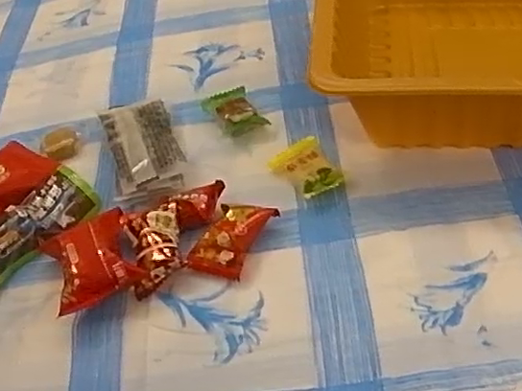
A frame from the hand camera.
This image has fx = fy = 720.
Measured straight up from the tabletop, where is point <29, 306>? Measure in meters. 0.000
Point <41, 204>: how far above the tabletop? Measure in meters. 0.015
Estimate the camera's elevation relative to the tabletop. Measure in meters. 0.290
